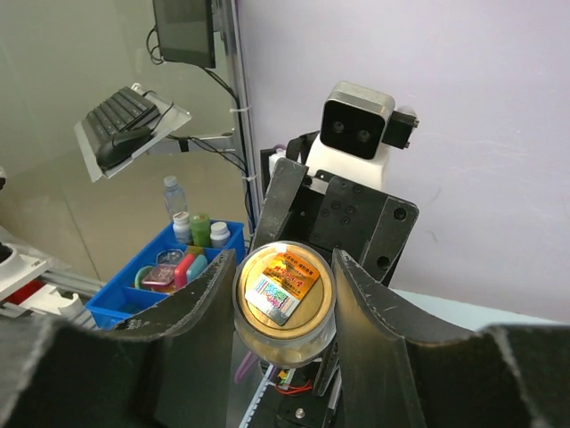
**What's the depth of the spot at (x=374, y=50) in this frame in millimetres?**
Roughly 606 millimetres

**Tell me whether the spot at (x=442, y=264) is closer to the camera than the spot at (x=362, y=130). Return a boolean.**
False

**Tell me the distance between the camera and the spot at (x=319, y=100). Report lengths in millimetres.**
Roughly 680 millimetres

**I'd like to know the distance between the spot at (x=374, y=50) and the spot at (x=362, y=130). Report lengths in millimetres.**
Roughly 448 millimetres

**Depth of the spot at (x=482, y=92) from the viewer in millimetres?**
Roughly 576 millimetres

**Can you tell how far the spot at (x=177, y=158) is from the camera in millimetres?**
Roughly 999 millimetres

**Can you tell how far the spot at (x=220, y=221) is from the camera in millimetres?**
Roughly 883 millimetres

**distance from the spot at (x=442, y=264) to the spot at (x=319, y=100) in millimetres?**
Roughly 432 millimetres

